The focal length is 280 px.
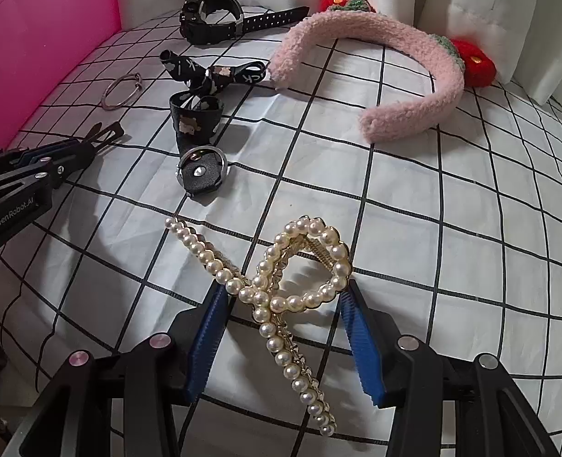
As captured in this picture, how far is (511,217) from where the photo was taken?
13.9 centimetres

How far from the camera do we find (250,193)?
5.86 inches

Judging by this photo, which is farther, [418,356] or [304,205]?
[304,205]

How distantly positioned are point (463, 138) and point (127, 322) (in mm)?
242

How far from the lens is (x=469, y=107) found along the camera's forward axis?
18.6cm

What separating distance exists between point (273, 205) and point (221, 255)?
3.7 cm

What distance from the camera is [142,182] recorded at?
0.508 ft

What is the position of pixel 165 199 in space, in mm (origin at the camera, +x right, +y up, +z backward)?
(-64, 16, -149)

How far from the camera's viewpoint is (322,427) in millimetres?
83

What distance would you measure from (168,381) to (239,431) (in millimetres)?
58

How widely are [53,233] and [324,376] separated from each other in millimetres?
181

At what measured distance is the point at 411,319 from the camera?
118 mm

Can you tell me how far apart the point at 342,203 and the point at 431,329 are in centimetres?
7.9

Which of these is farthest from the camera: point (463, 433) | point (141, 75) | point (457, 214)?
point (141, 75)

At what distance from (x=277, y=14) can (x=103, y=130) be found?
200 millimetres

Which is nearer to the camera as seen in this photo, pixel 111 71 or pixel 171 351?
pixel 171 351

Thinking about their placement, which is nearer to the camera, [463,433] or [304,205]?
[463,433]

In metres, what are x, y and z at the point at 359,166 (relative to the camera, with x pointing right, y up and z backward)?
(0.045, 0.036, -0.157)

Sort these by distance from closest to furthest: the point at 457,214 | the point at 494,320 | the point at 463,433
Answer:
1. the point at 463,433
2. the point at 494,320
3. the point at 457,214

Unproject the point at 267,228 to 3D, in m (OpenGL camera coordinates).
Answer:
(-0.006, 0.000, -0.140)

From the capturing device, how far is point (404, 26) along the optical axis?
7.61 inches

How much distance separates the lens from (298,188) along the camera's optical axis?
150mm

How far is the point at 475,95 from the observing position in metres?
0.195
